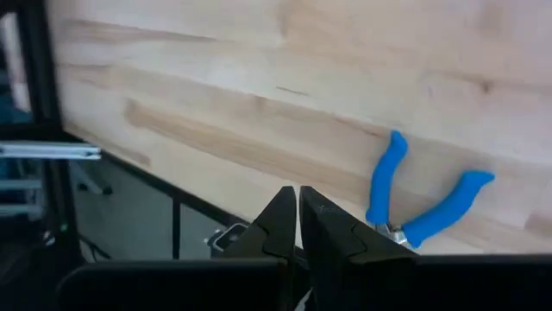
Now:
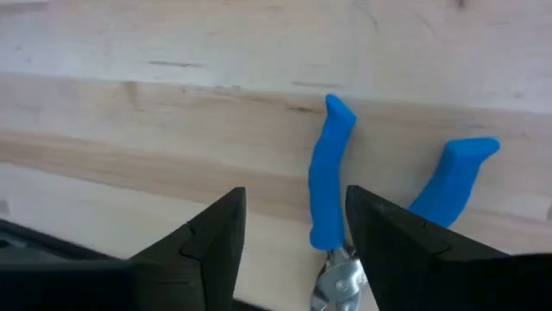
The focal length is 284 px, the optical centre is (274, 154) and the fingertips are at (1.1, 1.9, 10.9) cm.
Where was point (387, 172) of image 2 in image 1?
[423, 182]
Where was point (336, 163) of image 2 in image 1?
[391, 174]
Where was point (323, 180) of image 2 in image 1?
[381, 183]
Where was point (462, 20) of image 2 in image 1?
[487, 100]
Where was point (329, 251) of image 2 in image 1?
[376, 225]
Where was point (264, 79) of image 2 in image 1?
[351, 111]
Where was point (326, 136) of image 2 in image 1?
[387, 157]
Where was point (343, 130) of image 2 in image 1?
[399, 154]
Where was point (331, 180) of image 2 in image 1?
[385, 182]
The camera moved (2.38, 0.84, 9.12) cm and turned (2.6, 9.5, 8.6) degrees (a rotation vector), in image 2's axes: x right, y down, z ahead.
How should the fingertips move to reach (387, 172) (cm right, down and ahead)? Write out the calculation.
In image 1: (423, 182)
Lens distortion: small
With the camera's turn undone = (423, 182) rotated by (-2.6, -9.5, -8.6) degrees = (371, 175)
Parallax in x = 371 − 387 = -16 px
Pixels from centre = 371 − 274 = 97 px
Depth = (focal length × move right − pixels from centre × move ahead) ÷ parallax = (284 × 2.38 − 97 × 9.12) ÷ (-16) = (675.92 − 884.64) ÷ (-16) = -208.72 ÷ (-16) = 13.0 cm
Right of the camera = (x − centre x) × depth ÷ focal length = (387 − 274) × 13.0 ÷ 284 = 5.2 cm
Down from the camera = (y − centre y) × depth ÷ focal length = (172 − 154) × 13.0 ÷ 284 = 0.8 cm
From the fingertips = (right, down, depth) − fingertips = (5.2, 0.8, 13.0) − (1.1, 1.9, 10.9) = (4.1, -1.1, 2.1) cm
Between the fingers? no
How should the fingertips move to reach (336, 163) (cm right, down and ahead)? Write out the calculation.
In image 1: (391, 174)
Lens distortion: small
With the camera's turn undone = (391, 174) rotated by (-2.6, -9.5, -8.6) degrees = (342, 172)
Parallax in y = 172 − 163 = 9 px, too small to triangulate
Estimated depth ≈ 13.3 cm
Right of the camera = (x − centre x) × depth ÷ focal length = (336 − 274) × 13.3 ÷ 284 = 2.9 cm
Down from the camera = (y − centre y) × depth ÷ focal length = (163 − 154) × 13.3 ÷ 284 = 0.4 cm
From the fingertips = (right, down, depth) − fingertips = (2.9, 0.4, 13.3) − (1.1, 1.9, 10.9) = (1.8, -1.5, 2.4) cm
Between the fingers? no
